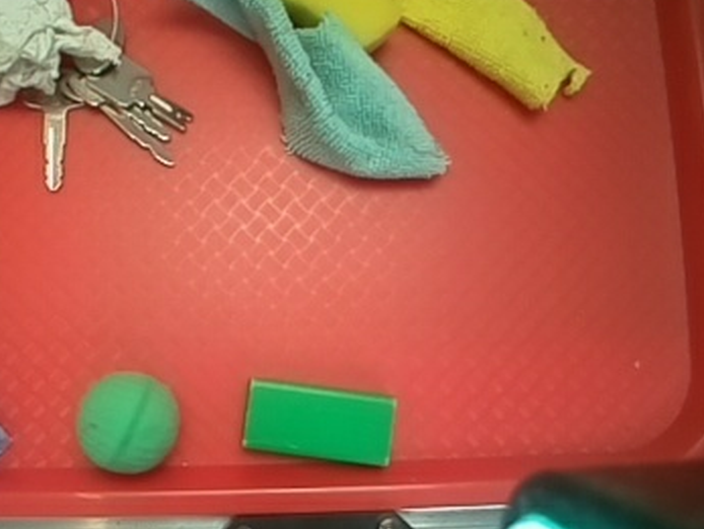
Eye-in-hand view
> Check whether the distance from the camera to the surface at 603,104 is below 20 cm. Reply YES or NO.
NO
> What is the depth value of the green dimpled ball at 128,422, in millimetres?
245 mm
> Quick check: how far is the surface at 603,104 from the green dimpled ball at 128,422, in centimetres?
24.4 cm
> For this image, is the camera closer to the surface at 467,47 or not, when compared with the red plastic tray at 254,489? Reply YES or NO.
NO
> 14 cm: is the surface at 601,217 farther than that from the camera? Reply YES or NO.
YES
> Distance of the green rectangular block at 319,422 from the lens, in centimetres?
26.4 cm
